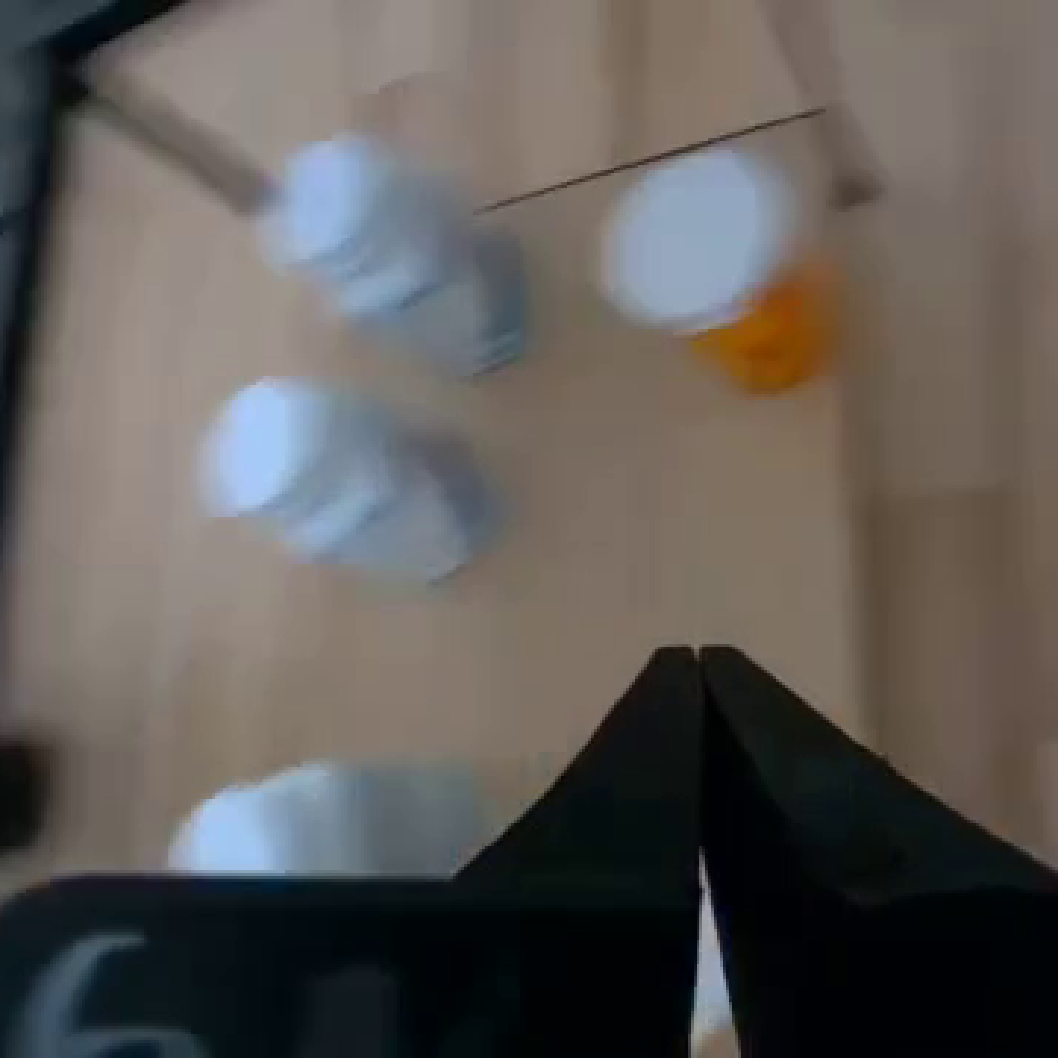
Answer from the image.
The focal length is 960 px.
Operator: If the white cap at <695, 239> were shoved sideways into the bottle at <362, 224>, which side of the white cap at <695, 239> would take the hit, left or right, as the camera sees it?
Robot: left
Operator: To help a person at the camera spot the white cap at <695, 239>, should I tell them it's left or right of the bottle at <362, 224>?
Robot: right
